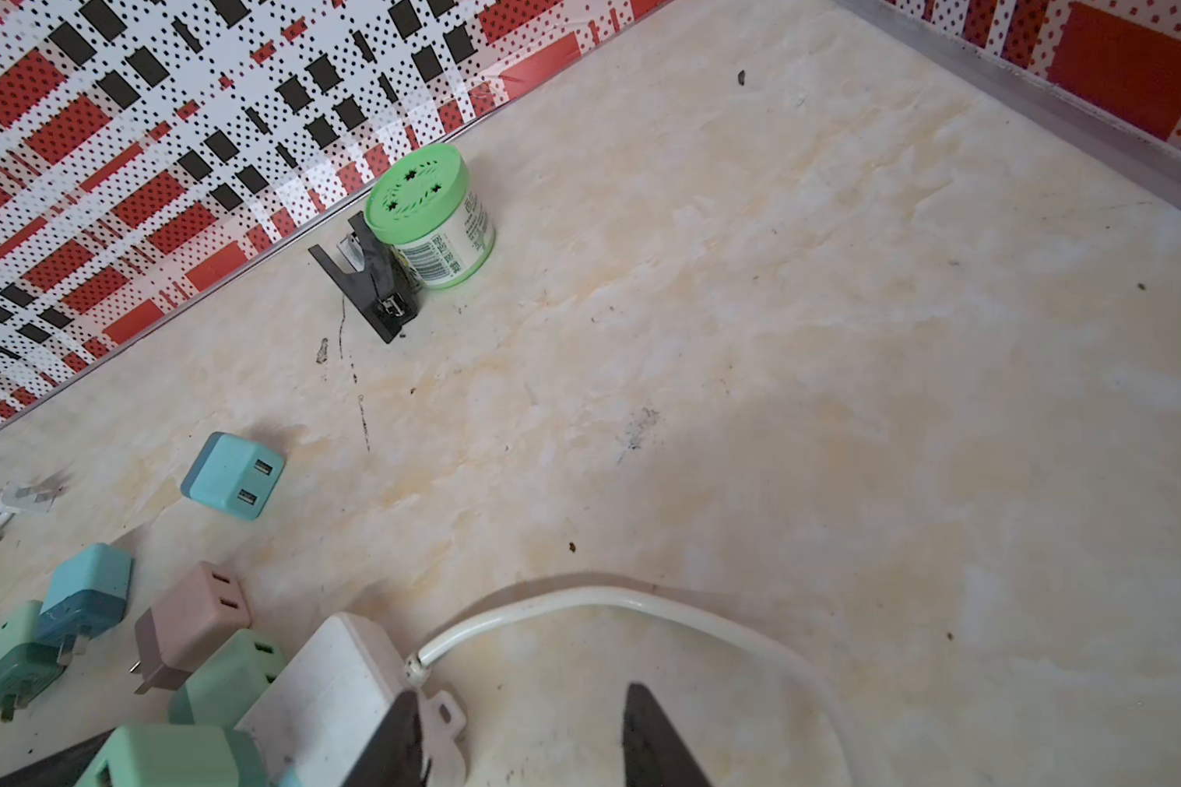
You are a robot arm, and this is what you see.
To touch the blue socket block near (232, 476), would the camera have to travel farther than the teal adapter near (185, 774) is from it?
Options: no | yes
yes
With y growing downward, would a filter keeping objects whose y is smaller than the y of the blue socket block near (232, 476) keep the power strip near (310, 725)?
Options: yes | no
no
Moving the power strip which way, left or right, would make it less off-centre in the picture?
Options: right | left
right
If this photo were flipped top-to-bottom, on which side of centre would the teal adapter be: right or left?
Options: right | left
left
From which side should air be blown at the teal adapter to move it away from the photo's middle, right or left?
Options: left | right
right
